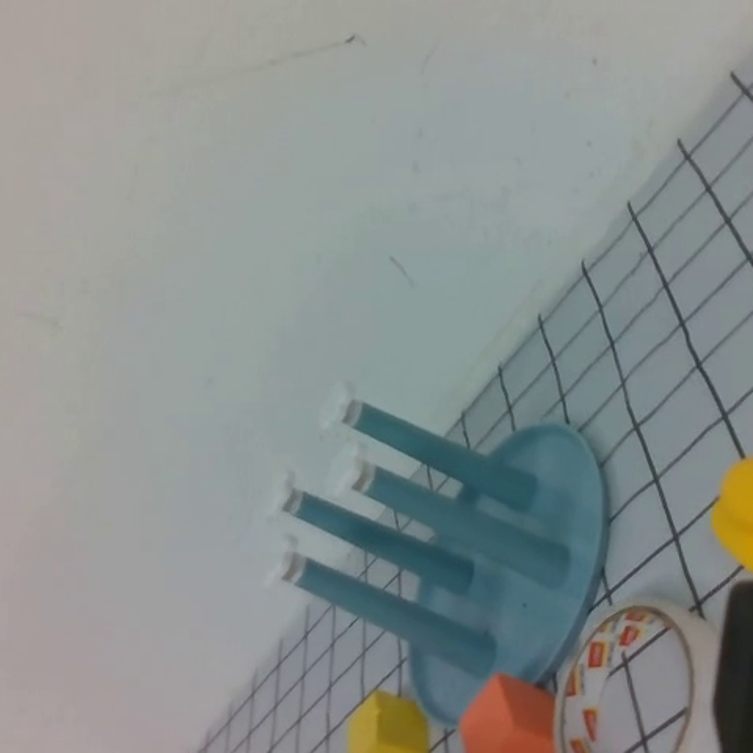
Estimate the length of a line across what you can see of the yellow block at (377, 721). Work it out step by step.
Physical span ~ 4.3 cm
Edge pixels: (349, 721), (425, 721)
Span in the image = 425 - 349 = 76 px
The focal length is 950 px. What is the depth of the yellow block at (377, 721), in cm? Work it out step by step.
Distance = focal length * physical span / span in the image = 950 * 4.3 / 76 = 53.8 cm
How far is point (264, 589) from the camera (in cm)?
71.8
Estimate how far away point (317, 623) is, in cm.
69.3
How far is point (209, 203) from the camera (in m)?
0.543
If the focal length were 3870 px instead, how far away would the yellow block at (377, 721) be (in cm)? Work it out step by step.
Distance = focal length * physical span / span in the image = 3870 * 4.3 / 76 = 219.0 cm
